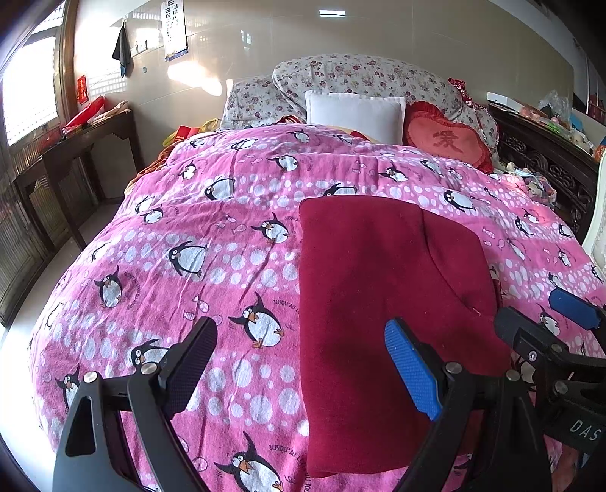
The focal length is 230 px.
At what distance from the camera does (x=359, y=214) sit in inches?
8.57

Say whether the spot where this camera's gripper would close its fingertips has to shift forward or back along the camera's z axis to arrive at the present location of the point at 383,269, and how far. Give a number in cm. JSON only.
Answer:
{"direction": "forward", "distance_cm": 5.0}

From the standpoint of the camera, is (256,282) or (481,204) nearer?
(256,282)

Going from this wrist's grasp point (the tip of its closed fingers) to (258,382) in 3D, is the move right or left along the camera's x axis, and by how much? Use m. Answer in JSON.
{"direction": "left", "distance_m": 0.036}

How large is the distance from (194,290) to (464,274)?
0.267m

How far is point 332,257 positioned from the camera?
0.192 meters

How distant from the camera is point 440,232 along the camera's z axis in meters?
0.200

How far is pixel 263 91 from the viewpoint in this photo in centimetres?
84.3

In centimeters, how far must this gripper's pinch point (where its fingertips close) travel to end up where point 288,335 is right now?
8.3

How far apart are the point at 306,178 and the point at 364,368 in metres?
0.291

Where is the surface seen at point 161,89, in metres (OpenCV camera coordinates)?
(-0.954, -1.124, 1.076)

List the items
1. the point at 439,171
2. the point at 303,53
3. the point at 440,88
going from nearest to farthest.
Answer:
1. the point at 439,171
2. the point at 440,88
3. the point at 303,53

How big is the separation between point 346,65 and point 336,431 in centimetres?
112.9

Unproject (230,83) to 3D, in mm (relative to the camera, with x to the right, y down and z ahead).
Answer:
(-424, -1023, 1075)

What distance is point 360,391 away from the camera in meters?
0.121

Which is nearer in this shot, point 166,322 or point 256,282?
point 166,322

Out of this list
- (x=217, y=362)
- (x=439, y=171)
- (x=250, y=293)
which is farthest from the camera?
(x=439, y=171)

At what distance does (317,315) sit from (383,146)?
51.8 cm

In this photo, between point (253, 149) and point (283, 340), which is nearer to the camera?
point (283, 340)

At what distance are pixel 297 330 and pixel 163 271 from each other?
0.174 metres

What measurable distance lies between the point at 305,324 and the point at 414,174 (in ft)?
1.097

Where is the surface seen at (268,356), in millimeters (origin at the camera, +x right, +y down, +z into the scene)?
(-29, 89, 188)

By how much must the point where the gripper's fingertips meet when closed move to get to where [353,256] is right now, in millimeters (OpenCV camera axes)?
(43, -33, 58)

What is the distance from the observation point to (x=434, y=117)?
74.6 cm

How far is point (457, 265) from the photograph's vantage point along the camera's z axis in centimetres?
17.3

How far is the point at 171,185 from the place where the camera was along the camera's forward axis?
39.0 centimetres

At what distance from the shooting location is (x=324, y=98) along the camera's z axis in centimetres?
77.7
